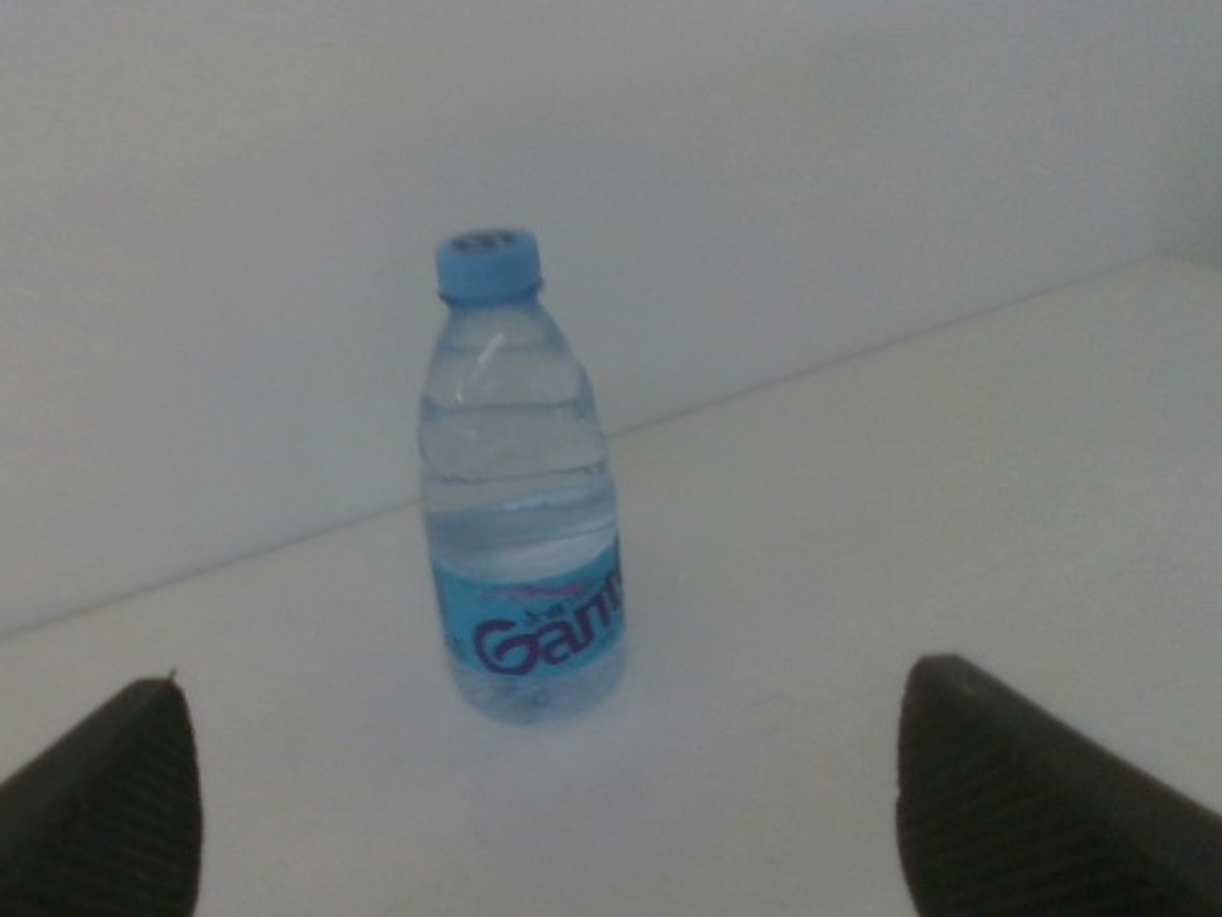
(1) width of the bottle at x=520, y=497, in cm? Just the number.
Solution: 6.2
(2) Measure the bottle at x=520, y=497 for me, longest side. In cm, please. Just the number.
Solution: 16.7
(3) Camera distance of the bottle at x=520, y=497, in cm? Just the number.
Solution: 36.1
